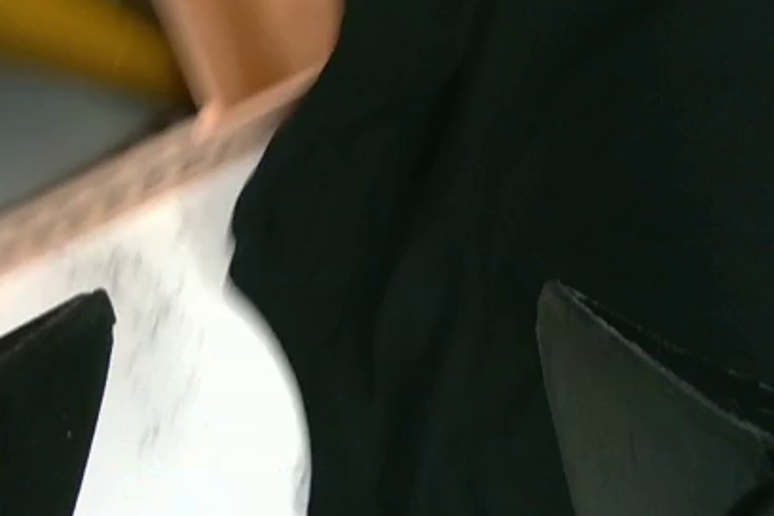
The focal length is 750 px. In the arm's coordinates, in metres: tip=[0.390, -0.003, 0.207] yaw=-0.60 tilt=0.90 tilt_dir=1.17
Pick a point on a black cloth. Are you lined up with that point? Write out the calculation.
Black cloth: pixel (625, 73)
Spot straight below the gripper: (426, 253)
Error right in the image ≈ 0.081 m
Error up in the image ≈ 0.075 m
Image right, in the arm's axes = (cos(yaw), sin(yaw)) = (cos(-0.60), sin(-0.60)) = (0.825, -0.565)
Image up, in the arm's axes = (-sin(yaw), cos(yaw)) = (0.565, 0.825)
Move = error right * image right + error up * image up = 0.081 * (0.825, -0.565) + 0.075 * (0.565, 0.825) = (0.109, 0.016) m
Goal = tip + move = (0.390, -0.003) + (0.109, 0.016) = (0.499, 0.013) m
Length of the move = sqrt(0.109^2 + 0.016^2) = 0.110 m
Lined up (within 0.02 m)? 0.110 >= 0.02, so no
